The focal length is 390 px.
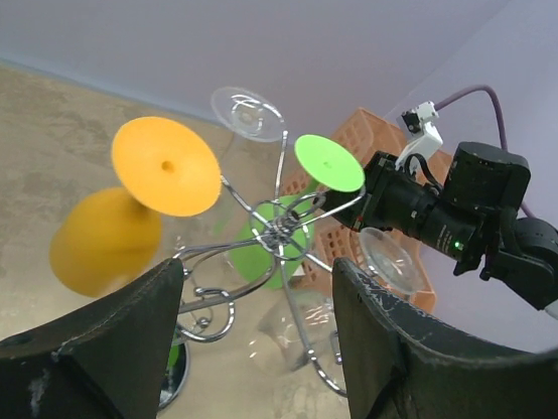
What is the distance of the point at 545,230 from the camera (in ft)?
1.282

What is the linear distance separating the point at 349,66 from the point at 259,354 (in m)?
0.653

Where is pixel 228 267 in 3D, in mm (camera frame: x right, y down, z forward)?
(-87, 99, 676)

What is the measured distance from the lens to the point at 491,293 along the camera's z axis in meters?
0.832

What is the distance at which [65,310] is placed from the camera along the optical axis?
485 mm

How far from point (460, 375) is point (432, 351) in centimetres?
1.7

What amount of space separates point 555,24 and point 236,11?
654 mm

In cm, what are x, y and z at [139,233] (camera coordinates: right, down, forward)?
(-10.4, 1.8, 29.3)

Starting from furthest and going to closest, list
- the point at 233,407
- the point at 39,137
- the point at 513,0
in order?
1. the point at 513,0
2. the point at 39,137
3. the point at 233,407

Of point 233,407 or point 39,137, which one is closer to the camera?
point 233,407

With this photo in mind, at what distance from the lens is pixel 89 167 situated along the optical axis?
62.1 centimetres

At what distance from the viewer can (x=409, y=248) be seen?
926 millimetres

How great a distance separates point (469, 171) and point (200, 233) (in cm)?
45.2

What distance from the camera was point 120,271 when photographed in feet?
0.999

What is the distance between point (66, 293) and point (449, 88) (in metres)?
0.925

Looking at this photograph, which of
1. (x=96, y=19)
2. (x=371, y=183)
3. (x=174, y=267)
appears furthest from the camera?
(x=96, y=19)

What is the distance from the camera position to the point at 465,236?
391mm

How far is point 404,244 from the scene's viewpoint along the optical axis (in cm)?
92.6

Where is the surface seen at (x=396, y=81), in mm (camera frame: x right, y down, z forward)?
(298, -327, 984)

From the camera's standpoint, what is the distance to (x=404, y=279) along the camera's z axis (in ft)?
1.091

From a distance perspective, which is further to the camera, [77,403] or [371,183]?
[371,183]

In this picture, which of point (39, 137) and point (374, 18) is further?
point (374, 18)

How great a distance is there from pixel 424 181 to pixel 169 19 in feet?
1.694
